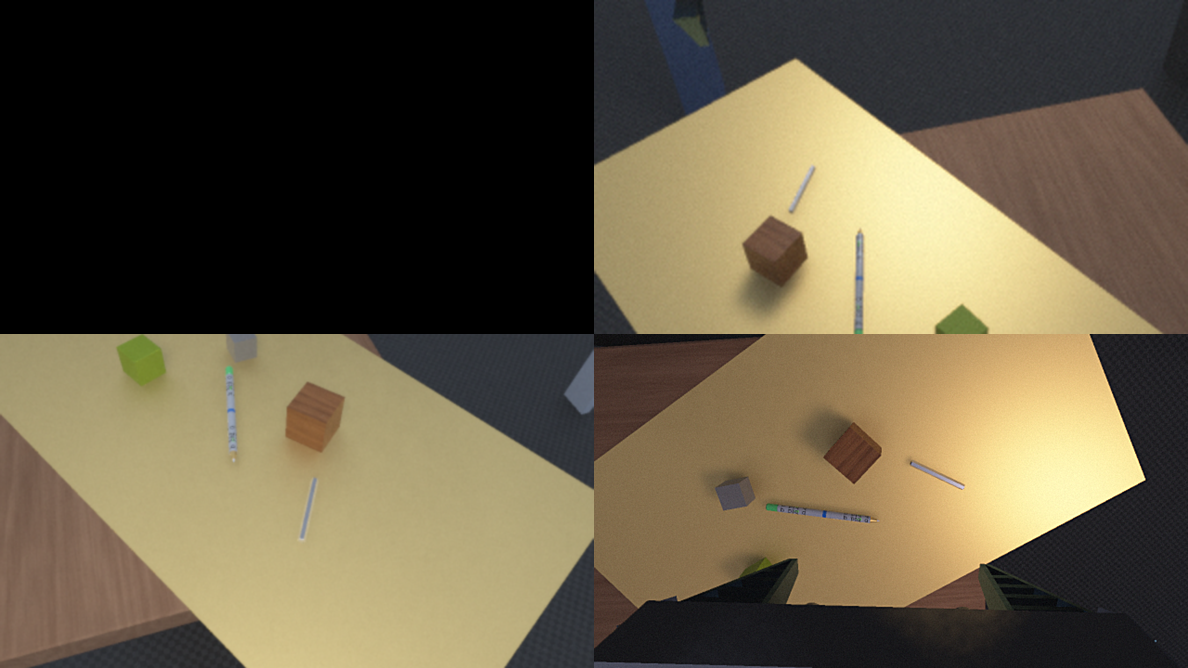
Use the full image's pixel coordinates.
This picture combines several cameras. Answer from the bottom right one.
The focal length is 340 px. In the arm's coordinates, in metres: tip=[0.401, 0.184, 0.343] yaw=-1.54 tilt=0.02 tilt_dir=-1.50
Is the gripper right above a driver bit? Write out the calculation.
Driver bit: pixel (937, 475)
Spot straight below the gripper: (886, 442)
Offset right in the picture ≈ 0.060 m
Offset up in the picture ≈ -0.035 m
Picture right, in the arm's axes = (cos(yaw), sin(yaw)) = (cos(-1.54), sin(-1.54)) = (0.031, -1.000)
Picture up, in the arm's axes = (-sin(yaw), cos(yaw)) = (1.000, 0.031)
Move = offset right × picture right + offset up × picture up = 0.060 × (0.031, -1.000) + (-0.035) × (1.000, 0.031) = (-0.033, -0.061) m
Goal = tip + move = (0.401, 0.184) + (-0.033, -0.061) = (0.368, 0.123) m
Distance to move = √((-0.033)² + (-0.061)²) = 0.069 m
Lined up (within 0.02 m)? 0.069 ≥ 0.02, so no
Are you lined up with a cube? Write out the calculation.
Cube: pixel (853, 453)
Spot straight below the gripper: (886, 442)
Offset right in the picture ≈ -0.033 m
Offset up in the picture ≈ -0.004 m
Picture right, in the arm's axes = (cos(yaw), sin(yaw)) = (cos(-1.54), sin(-1.54)) = (0.031, -1.000)
Picture up, in the arm's axes = (-sin(yaw), cos(yaw)) = (1.000, 0.031)
Move = offset right × picture right + offset up × picture up = -0.033 × (0.031, -1.000) + (-0.004) × (1.000, 0.031) = (-0.005, 0.033) m
Goal = tip + move = (0.401, 0.184) + (-0.005, 0.033) = (0.396, 0.217) m
Distance to move = √((-0.005)² + 0.033²) = 0.033 m
Lined up (within 0.02 m)? 0.033 ≥ 0.02, so no
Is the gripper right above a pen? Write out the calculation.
Pen: pixel (820, 513)
Spot straight below the gripper: (886, 442)
Offset right in the picture ≈ -0.077 m
Offset up in the picture ≈ -0.084 m
Picture right, in the arm's axes = (cos(yaw), sin(yaw)) = (cos(-1.54), sin(-1.54)) = (0.031, -1.000)
Picture up, in the arm's axes = (-sin(yaw), cos(yaw)) = (1.000, 0.031)
Move = offset right × picture right + offset up × picture up = -0.077 × (0.031, -1.000) + (-0.084) × (1.000, 0.031) = (-0.086, 0.074) m
Goal = tip + move = (0.401, 0.184) + (-0.086, 0.074) = (0.315, 0.258) m
Distance to move = √((-0.086)² + 0.074²) = 0.113 m
Lined up (within 0.02 m)? 0.113 ≥ 0.02, so no
